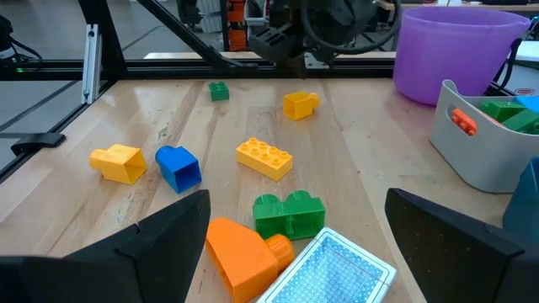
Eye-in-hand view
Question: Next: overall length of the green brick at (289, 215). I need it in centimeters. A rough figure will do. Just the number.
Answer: 6

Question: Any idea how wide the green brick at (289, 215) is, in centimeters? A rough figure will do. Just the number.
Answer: 4

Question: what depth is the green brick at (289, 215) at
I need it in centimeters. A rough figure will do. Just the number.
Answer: 24

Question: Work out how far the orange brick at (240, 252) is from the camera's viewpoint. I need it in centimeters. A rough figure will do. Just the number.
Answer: 21

